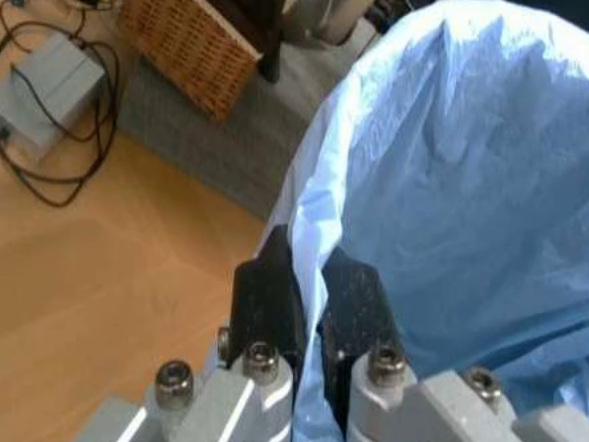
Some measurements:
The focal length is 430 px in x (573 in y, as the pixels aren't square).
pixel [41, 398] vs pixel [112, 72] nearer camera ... Pixel [41, 398].
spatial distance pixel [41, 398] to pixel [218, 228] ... 484 millimeters.
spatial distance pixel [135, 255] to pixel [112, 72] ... 398 millimeters.
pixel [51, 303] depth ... 742 millimeters.
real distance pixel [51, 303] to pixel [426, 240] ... 747 millimeters.
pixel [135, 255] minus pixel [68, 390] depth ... 191 millimeters.
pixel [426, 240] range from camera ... 198 millimeters.
